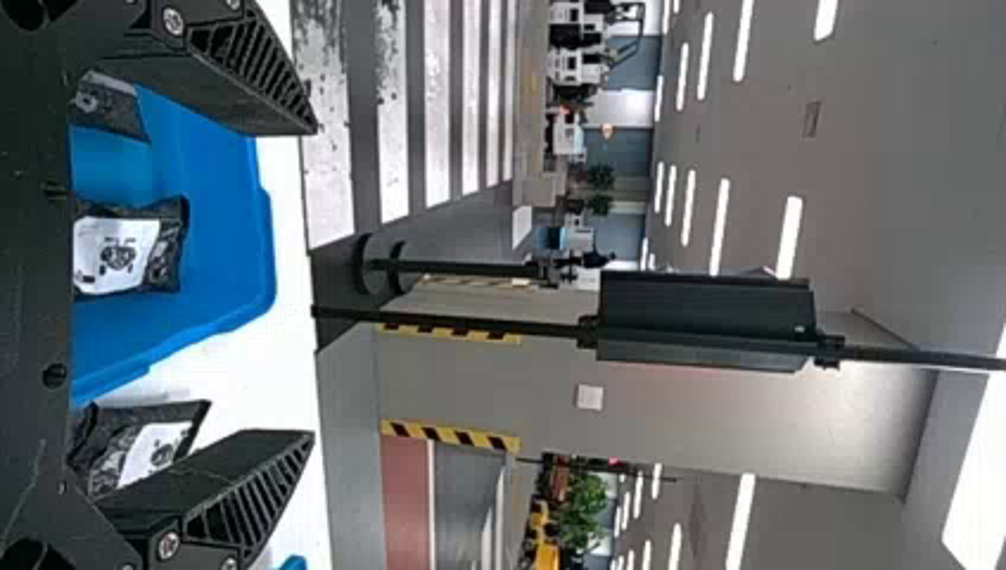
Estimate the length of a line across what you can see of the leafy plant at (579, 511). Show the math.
Physical size: about 92.9 cm
Endpoints: (557, 508), (599, 514)
Apparent size = sqrt((599 - 557)^2 + (514 - 508)^2) = 42 px
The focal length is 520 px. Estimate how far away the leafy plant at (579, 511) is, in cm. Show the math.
Depth = focal length * physical size / apparent size = 520 * 92.9 / 42 = 1150.2 cm
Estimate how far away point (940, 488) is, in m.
2.231
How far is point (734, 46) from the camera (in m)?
6.639
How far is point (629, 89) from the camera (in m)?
12.069
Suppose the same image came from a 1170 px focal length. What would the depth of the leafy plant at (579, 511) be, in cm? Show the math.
Depth = focal length * physical size / apparent size = 1170 * 92.9 / 42 = 2587.9 cm
